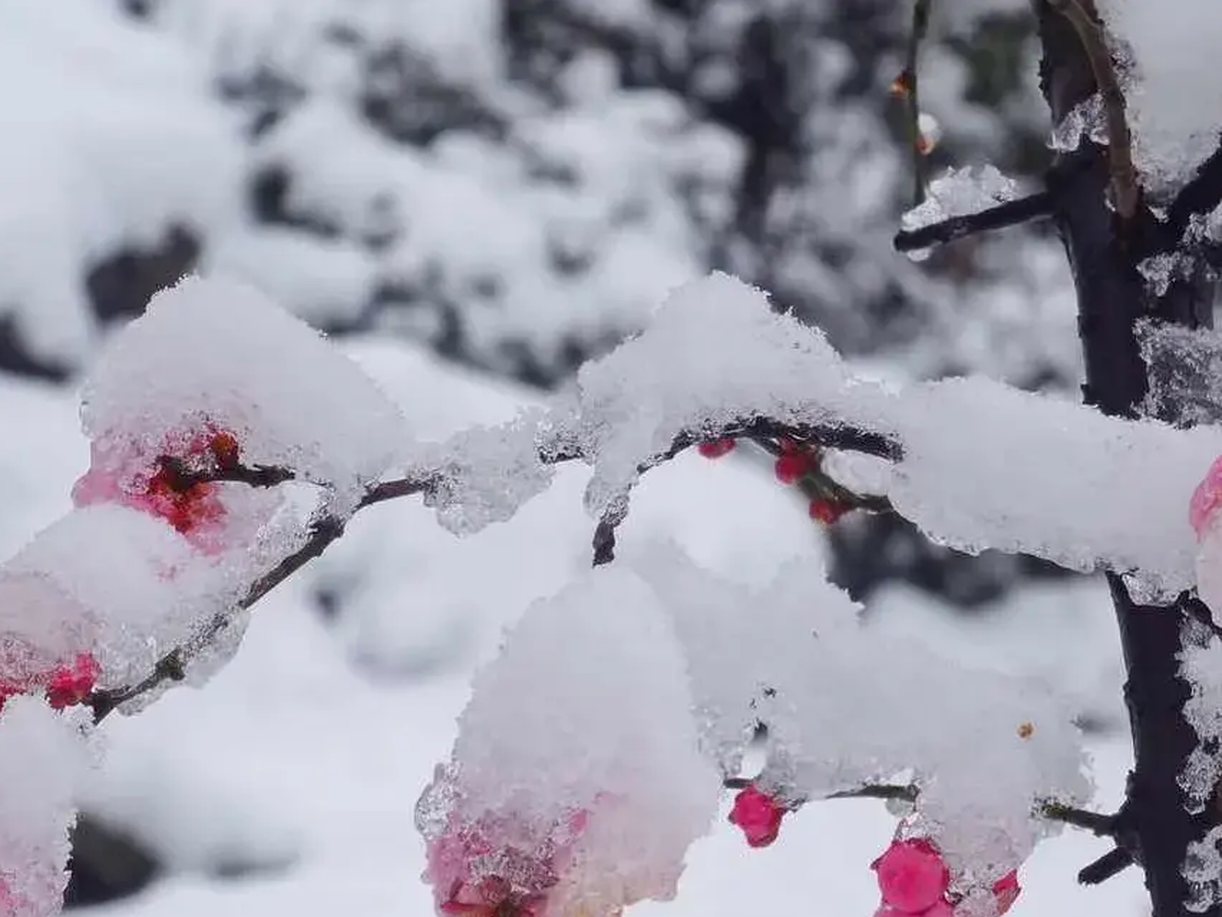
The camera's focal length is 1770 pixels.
<question>Give the 3D distance separating the plum branch at column 420, row 485 and the pink plum blossom at column 494, row 901. I need it in inches.</question>
<answer>Approximately 2.8in</answer>
<question>How far does the clump of snow at column 871, row 712 lie from the point of view of this shot? I need it in inches.</question>
<answer>Approximately 11.2in</answer>
<question>Based on this photo, what's the distance between the clump of snow at column 871, row 712 and the snow cap on branch at column 565, row 781? I need it in inches.</question>
<answer>Approximately 3.5in</answer>
<question>Tell me the distance between the camera and the pink plum blossom at column 494, row 901. I need it in inches.</question>
<answer>Approximately 8.4in</answer>
<question>What's the camera depth reading for the snow cap on branch at column 565, row 781? I need it in inches.</question>
<answer>Approximately 8.4in</answer>
<question>How far from the camera would you say the plum branch at column 420, row 485 is? I need it in inches.</question>
<answer>Approximately 10.2in</answer>
